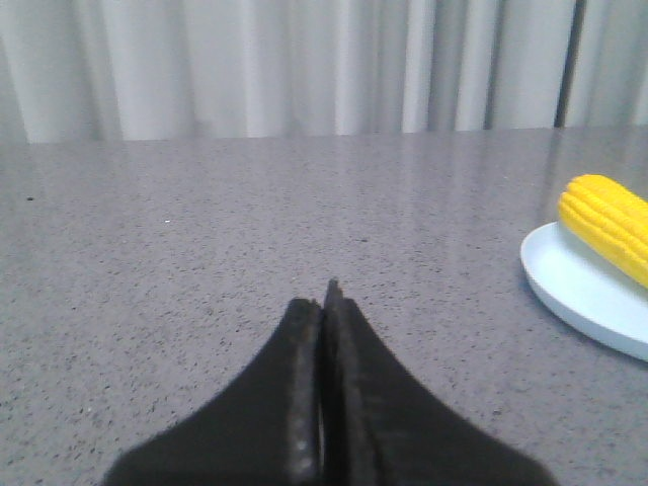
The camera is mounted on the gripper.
Query: Work out how far the surface at (x=475, y=290) is from the camera's viewpoint.
Result: 0.368m.
Query: What is the depth value of the surface at (x=288, y=69)?
Result: 0.695m.
Query: Please tell me the depth of the surface at (x=294, y=114) as seen from the camera.
Result: 0.727m.
Query: the depth at the surface at (x=410, y=334)?
Result: 0.321m.
Query: From the camera, how far is the surface at (x=426, y=39)?
Result: 0.701m.
